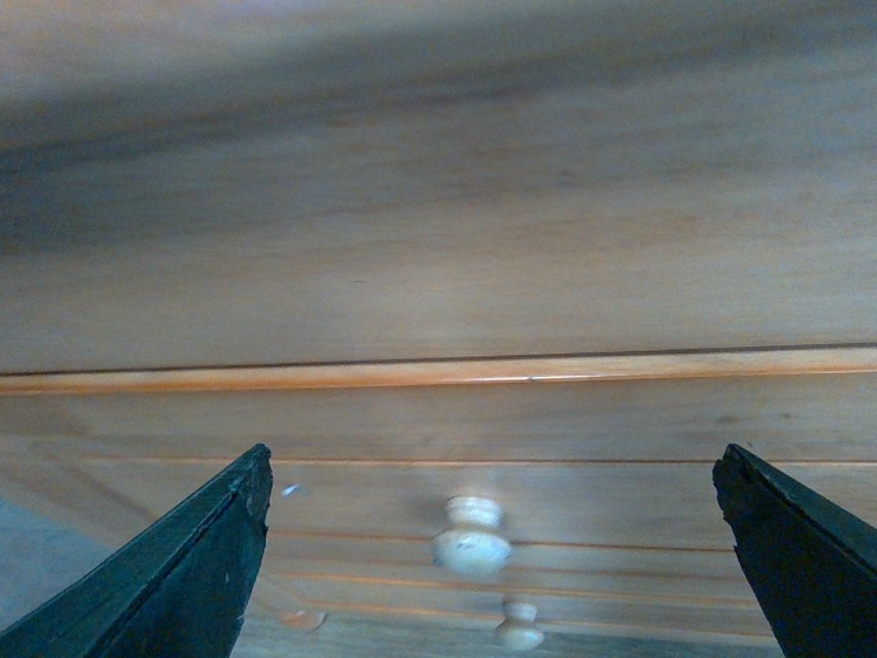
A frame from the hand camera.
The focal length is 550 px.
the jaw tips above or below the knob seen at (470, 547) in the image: above
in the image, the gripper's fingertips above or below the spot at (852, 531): above
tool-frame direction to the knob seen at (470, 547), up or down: down
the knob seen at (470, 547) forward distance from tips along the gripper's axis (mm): 31
